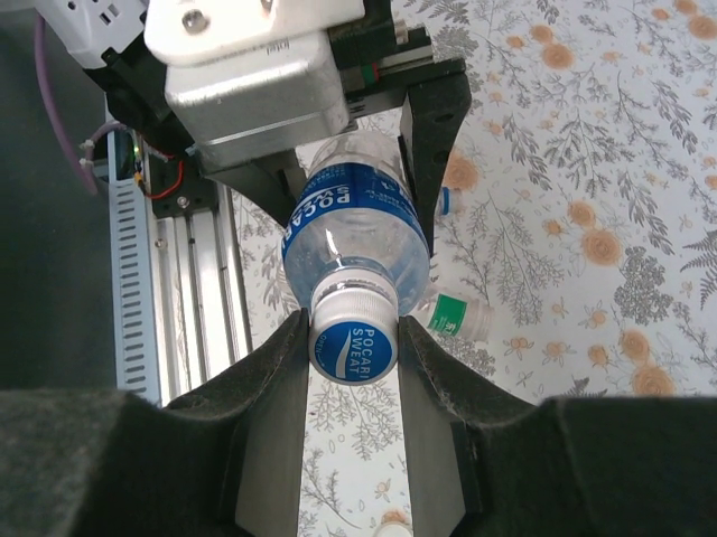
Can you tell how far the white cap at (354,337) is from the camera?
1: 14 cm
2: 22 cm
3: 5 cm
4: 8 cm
1
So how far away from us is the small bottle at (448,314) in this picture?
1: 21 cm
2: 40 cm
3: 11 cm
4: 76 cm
2
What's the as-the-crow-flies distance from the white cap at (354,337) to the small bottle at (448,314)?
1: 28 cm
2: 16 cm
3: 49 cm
1
